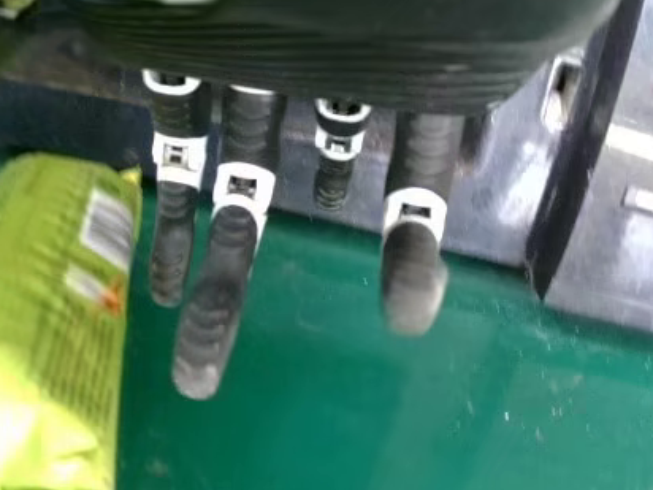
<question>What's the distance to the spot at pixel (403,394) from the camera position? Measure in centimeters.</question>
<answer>17.5 cm.</answer>
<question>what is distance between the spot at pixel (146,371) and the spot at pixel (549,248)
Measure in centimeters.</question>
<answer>16.0 cm.</answer>
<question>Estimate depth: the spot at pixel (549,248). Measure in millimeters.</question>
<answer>226 mm.</answer>
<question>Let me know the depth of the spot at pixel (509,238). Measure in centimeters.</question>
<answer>24.3 cm.</answer>
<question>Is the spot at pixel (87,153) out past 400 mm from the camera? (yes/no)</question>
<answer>No.</answer>
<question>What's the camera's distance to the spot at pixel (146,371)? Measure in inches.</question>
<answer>6.3 in.</answer>
